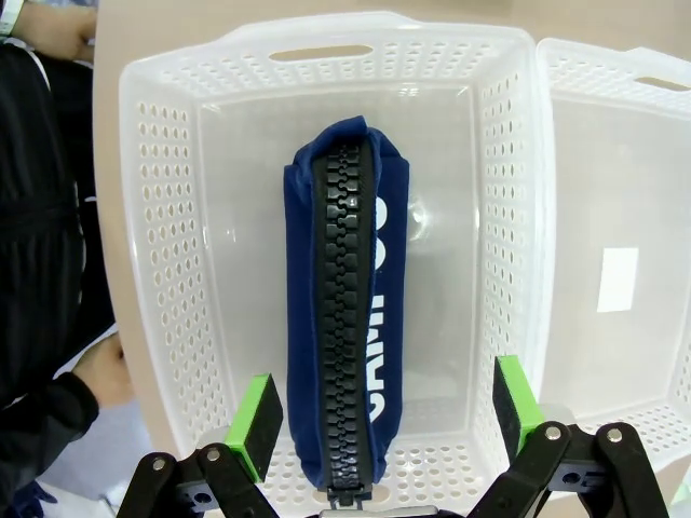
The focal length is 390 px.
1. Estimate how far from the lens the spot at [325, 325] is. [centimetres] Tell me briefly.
The camera sees the spot at [325, 325] at a depth of 17.6 cm.
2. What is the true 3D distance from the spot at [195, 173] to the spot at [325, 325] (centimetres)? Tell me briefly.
From the spot at [195, 173] to the spot at [325, 325] it is 14.3 cm.
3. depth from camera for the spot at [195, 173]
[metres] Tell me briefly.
The depth of the spot at [195, 173] is 0.243 m.
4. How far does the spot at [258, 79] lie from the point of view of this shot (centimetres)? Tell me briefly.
Looking through the camera, the spot at [258, 79] is about 21.2 cm away.
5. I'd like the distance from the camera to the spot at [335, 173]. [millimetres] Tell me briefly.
In camera coordinates, the spot at [335, 173] has a depth of 168 mm.
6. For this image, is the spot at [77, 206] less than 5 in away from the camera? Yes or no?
No.
